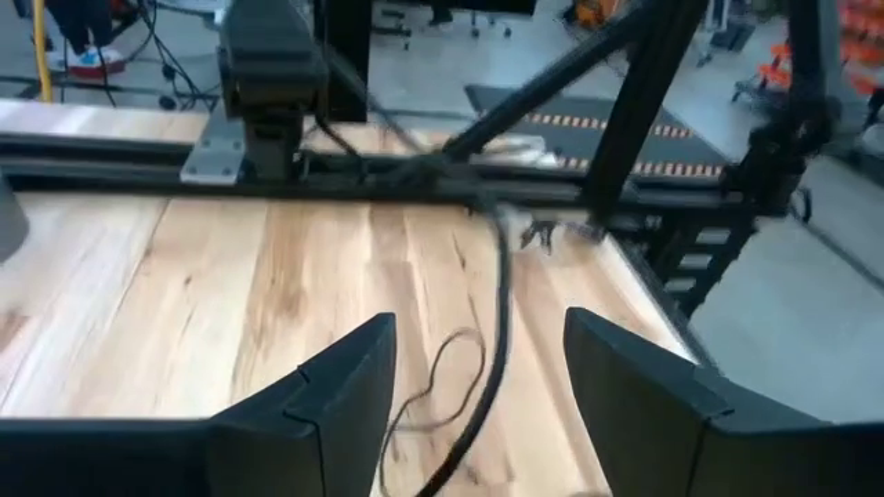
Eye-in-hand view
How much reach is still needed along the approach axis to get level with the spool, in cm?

24 centimetres

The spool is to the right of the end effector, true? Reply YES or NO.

NO

